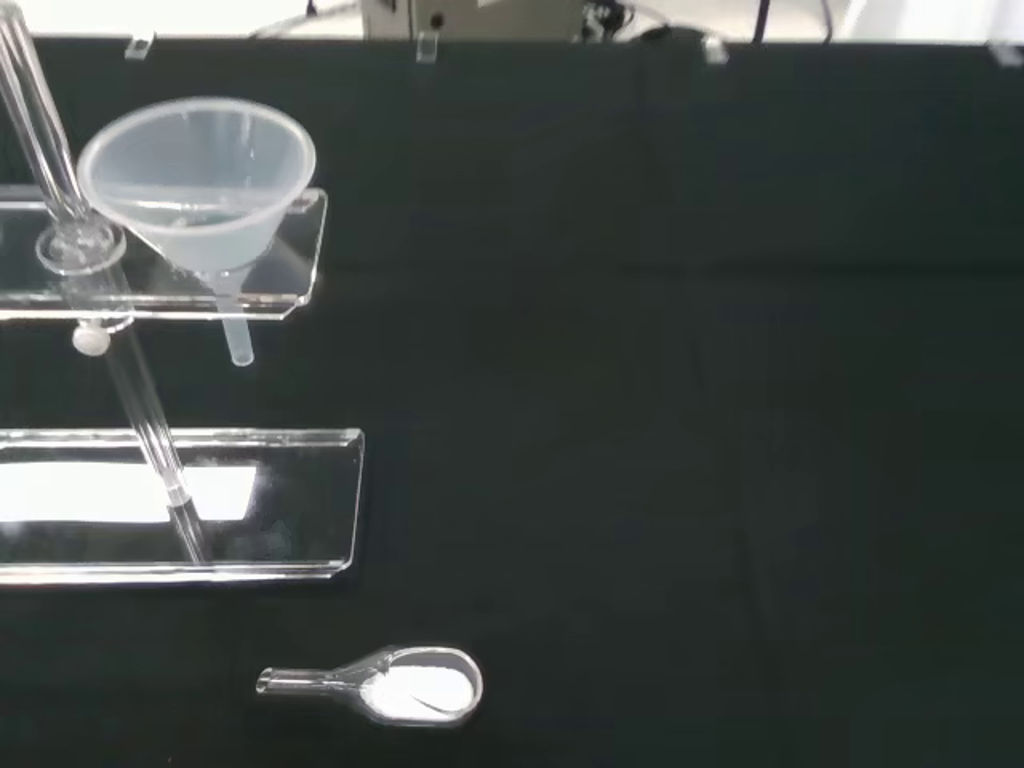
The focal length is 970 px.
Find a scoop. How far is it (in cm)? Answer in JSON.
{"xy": [402, 687], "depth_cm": 46.9}
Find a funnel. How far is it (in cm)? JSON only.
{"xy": [197, 165], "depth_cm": 41.2}
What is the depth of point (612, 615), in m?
0.506
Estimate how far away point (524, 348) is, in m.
0.639
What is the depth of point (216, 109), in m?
0.407
